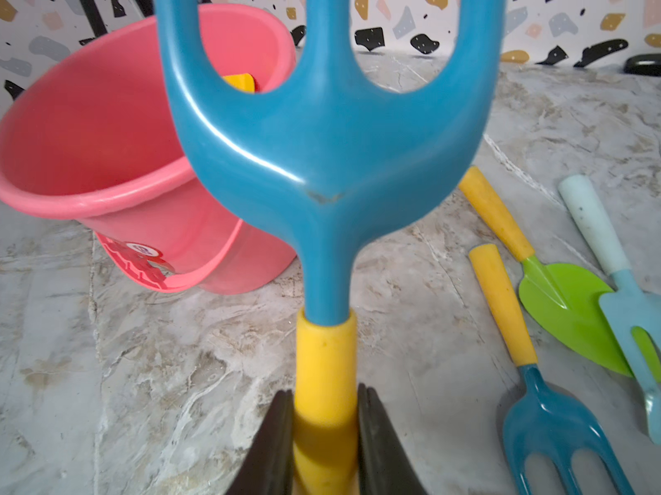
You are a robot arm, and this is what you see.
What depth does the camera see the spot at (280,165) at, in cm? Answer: It's about 6.1 cm away.
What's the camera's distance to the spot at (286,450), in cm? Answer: It's about 7.1 cm away.
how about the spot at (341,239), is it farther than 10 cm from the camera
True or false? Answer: False.
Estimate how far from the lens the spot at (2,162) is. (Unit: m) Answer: 0.163 m, roughly.
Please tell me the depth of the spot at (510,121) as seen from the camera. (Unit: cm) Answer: Its depth is about 36.4 cm.
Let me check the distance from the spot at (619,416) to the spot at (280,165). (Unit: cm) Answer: About 30.2 cm apart.
